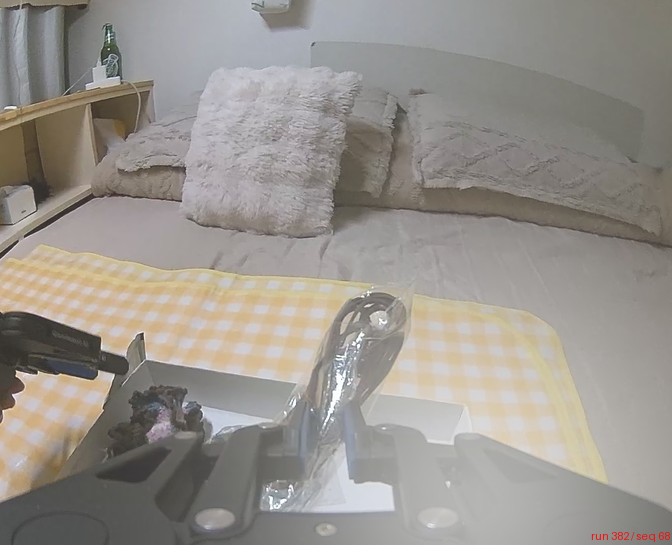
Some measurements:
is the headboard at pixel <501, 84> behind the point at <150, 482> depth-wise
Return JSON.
{"answer": true}
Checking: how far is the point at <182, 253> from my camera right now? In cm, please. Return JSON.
{"answer_cm": 67.4}
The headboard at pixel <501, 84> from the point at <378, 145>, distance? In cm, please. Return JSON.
{"answer_cm": 54.6}
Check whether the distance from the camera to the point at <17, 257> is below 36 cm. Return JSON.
{"answer": false}
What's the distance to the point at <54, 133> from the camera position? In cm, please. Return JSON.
{"answer_cm": 87.0}
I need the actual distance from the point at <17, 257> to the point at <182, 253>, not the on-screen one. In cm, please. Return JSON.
{"answer_cm": 39.2}
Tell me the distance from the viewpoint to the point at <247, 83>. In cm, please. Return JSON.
{"answer_cm": 73.4}
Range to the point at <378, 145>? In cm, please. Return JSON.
{"answer_cm": 85.7}
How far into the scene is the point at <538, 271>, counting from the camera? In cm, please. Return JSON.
{"answer_cm": 63.1}
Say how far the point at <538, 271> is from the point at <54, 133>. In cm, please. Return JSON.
{"answer_cm": 131.7}
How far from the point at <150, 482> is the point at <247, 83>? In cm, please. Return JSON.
{"answer_cm": 82.6}
